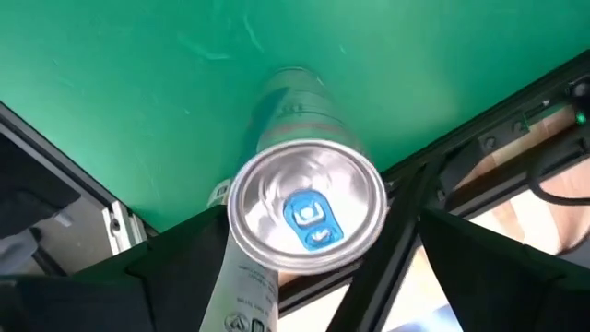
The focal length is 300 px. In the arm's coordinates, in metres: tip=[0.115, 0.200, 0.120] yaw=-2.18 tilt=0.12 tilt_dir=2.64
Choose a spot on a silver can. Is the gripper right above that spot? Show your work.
Silver can: at (308, 198)
Where the gripper would land: (327, 218)
Gap right in the image ≈ -0.008 m
Gap up in the image ≈ 0.014 m
Image right, in the arm's axes = (cos(yaw), sin(yaw)) = (cos(-2.18), sin(-2.18)) = (-0.572, -0.820)
Image up, in the arm's axes = (-sin(yaw), cos(yaw)) = (0.820, -0.572)
Move = gap right * image right + gap up * image up = -0.008 * (-0.572, -0.820) + 0.014 * (0.820, -0.572) = (0.016, -0.001) m
New position = tip + move = (0.115, 0.200) + (0.016, -0.001) = (0.131, 0.199) m
Length of the move = sqrt(0.016^2 + (-0.001)^2) = 0.016 m
Lined up (within 0.02 m)? 0.016 < 0.02, so yes
